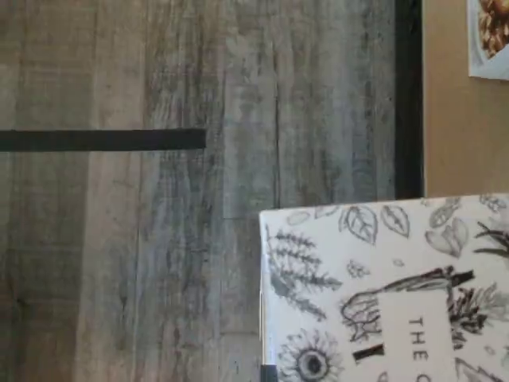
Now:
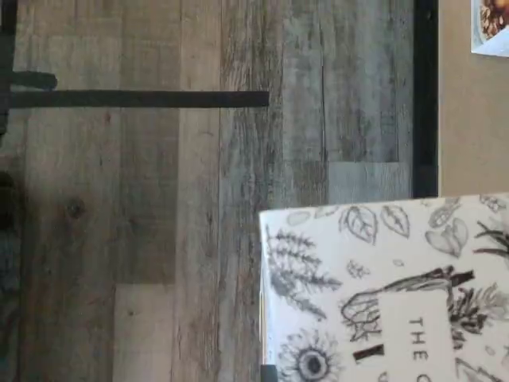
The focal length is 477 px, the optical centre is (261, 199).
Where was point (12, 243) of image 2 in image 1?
out of view
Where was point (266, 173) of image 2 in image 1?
[200, 237]
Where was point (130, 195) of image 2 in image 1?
[21, 266]
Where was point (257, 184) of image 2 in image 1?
[188, 250]
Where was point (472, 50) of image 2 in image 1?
[470, 73]
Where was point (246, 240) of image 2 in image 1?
[170, 327]
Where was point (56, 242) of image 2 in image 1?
out of view
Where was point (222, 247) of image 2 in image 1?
[139, 337]
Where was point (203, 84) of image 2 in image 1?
[120, 121]
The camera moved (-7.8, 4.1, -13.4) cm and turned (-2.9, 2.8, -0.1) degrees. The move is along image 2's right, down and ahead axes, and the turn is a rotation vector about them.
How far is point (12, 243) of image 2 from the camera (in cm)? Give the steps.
Match in image 1: out of view, so can't triangulate
Estimated depth: about 51.7 cm
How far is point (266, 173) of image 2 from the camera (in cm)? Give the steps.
Match in image 1: (200, 237)
Lens distortion: small
Corrected for the turn = (200, 237) rotated by (2.9, -2.8, 0.1) degrees = (176, 213)
Shift in x = 176 - 266 = -90 px
Pixels from centre = 176 - 261 = -85 px
Depth = (focal length * move right - pixels from centre * move ahead) / shift = (477 * (-7.8) - (-85) * (-13.4)) / (-90) = (-3720.6 - 1139) / (-90) = -4859.6 / (-90) = 54.0 cm
